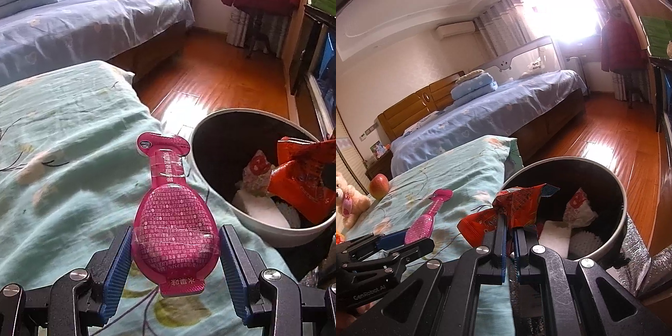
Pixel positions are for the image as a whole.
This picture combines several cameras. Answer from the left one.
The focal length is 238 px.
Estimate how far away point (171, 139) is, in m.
0.16
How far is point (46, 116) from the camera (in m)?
0.25
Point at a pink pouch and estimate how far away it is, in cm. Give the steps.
Location: (173, 222)
Edge pixels: (136, 213), (213, 218)
Size in pixels = sqrt((213 - 136)**2 + (218 - 213)**2) = 77 px
Physical size ~ 3.9 cm
Depth = focal length * physical size / size in pixels = 238 * 3.9 / 77 = 12.1 cm
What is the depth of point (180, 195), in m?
0.12
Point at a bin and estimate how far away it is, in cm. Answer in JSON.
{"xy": [267, 229], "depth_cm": 19.0}
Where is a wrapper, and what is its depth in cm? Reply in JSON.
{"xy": [309, 172], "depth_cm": 15.1}
